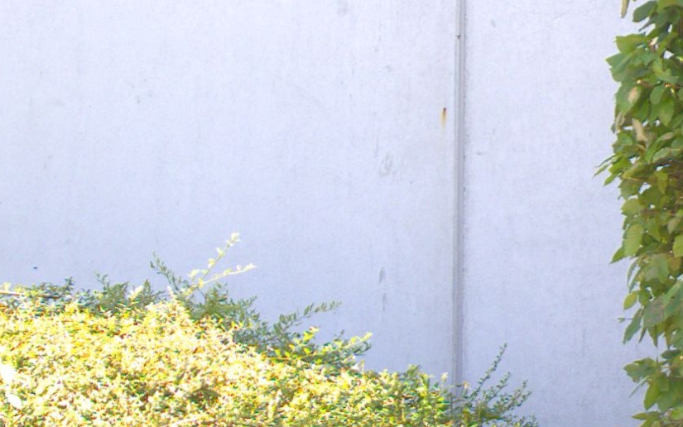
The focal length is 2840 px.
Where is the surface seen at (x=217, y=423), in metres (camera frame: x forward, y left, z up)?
(5.86, 0.26, -0.43)

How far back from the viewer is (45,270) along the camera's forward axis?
859cm

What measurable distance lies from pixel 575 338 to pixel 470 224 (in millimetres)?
459

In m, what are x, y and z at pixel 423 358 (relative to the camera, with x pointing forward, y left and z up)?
(7.88, -0.23, -0.40)

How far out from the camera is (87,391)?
580 cm

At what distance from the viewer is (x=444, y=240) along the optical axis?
7.87 m

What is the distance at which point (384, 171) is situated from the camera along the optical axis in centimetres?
798

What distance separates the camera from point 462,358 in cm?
783

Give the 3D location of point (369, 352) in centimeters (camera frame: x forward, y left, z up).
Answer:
(803, -8, -39)

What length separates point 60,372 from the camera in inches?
238

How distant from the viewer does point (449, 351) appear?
788 cm

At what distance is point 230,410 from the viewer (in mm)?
5888

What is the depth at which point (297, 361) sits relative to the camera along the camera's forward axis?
7023mm
